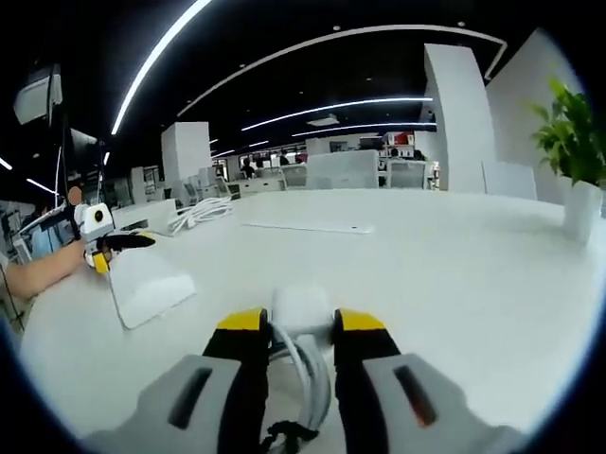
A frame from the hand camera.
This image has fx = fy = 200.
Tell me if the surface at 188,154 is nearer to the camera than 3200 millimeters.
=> No
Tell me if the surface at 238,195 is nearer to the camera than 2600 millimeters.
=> No
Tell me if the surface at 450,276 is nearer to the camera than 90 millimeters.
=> No
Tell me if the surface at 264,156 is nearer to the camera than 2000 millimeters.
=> No
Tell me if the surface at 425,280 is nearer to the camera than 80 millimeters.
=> No
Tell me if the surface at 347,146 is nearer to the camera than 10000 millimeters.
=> Yes
